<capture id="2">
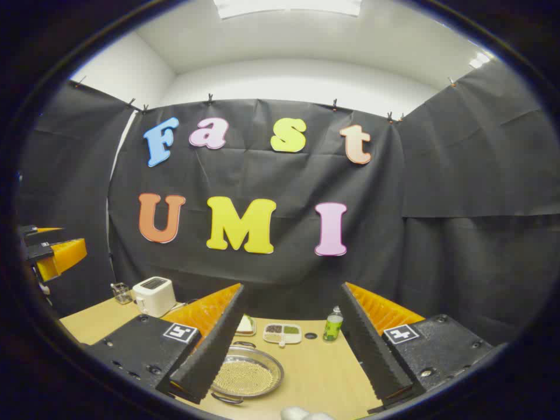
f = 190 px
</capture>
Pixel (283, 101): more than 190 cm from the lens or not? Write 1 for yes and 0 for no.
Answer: 0
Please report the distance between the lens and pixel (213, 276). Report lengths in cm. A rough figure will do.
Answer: approx. 90 cm
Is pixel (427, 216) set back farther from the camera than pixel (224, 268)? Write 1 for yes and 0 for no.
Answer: 0
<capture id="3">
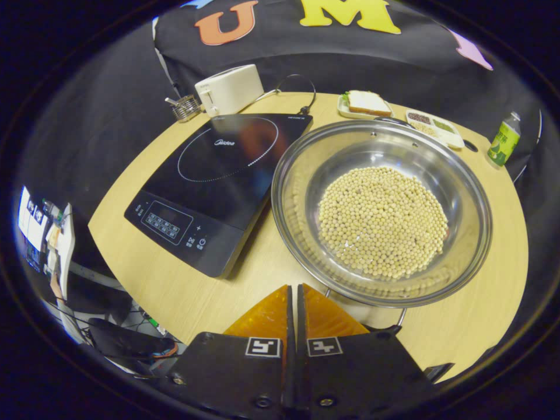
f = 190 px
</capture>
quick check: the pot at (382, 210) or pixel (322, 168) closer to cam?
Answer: the pot at (382, 210)
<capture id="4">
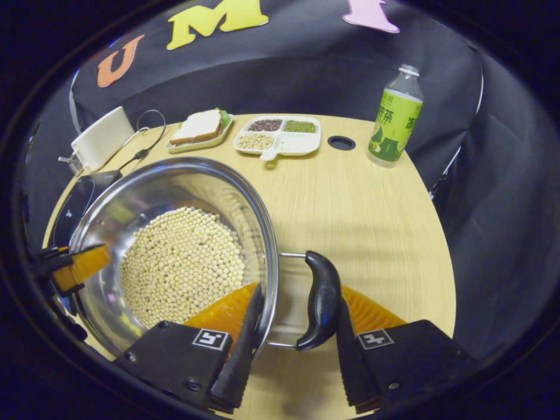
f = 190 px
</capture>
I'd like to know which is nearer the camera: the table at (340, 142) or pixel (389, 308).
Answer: pixel (389, 308)
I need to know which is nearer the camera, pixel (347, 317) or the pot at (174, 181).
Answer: pixel (347, 317)
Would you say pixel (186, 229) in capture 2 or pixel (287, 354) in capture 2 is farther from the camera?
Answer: pixel (186, 229) in capture 2
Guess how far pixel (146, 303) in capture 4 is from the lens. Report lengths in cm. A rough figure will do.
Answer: approx. 15 cm
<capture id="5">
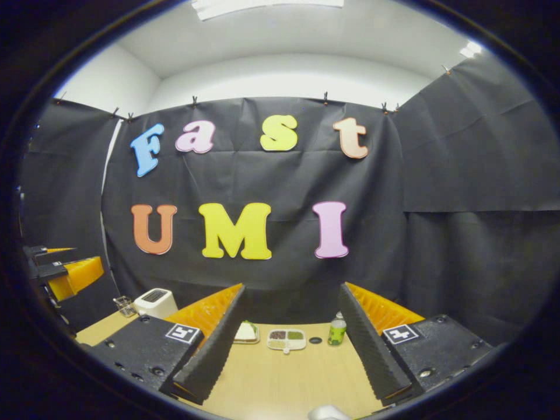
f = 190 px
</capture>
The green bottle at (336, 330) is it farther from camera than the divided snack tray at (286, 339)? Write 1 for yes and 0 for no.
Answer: 0
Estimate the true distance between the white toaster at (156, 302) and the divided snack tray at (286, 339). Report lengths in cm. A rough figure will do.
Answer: approx. 59 cm
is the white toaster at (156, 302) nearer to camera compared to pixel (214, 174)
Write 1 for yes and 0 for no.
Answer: 1
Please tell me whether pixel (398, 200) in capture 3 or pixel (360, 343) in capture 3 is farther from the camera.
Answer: pixel (398, 200) in capture 3
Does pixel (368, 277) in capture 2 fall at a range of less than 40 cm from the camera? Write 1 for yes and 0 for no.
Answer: 0
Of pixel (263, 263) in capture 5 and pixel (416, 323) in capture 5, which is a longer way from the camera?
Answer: pixel (263, 263) in capture 5
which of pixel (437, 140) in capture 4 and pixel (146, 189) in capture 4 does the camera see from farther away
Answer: pixel (437, 140) in capture 4
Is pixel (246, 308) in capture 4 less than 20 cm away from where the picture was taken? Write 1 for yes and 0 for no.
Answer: 1
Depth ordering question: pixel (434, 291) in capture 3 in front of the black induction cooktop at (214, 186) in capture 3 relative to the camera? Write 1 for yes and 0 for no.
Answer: 1
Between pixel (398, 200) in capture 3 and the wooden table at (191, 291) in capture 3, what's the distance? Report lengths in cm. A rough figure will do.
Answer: approx. 34 cm
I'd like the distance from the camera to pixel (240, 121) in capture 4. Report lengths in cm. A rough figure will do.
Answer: approx. 43 cm
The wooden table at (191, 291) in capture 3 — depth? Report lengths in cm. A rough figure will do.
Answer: approx. 23 cm
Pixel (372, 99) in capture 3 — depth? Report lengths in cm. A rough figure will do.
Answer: approx. 39 cm
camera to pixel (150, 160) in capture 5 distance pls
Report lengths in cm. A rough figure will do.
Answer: approx. 86 cm
